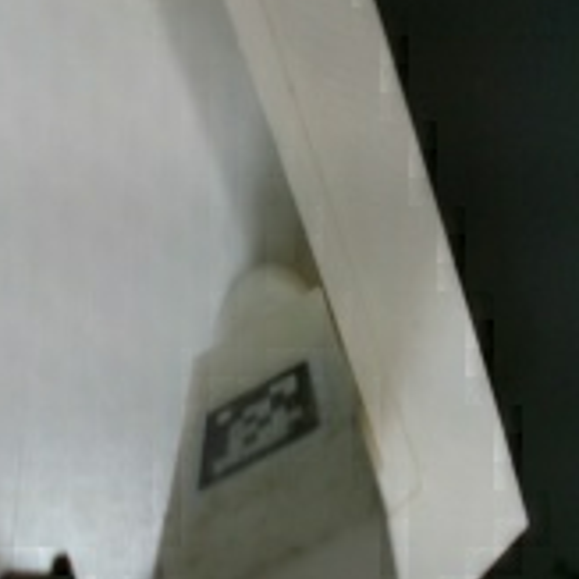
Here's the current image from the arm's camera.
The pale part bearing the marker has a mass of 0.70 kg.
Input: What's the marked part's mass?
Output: The marked part has a mass of 0.70 kg.
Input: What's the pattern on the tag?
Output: It has a blocky black-and-white pattern inside a dark square border.
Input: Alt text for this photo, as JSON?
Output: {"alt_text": "Blurry close-up of a pale part with a square marker, beside a long pale beam-like piece"}
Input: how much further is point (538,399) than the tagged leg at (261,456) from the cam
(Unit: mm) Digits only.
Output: 77
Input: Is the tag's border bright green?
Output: No, it's dark, nearly black.
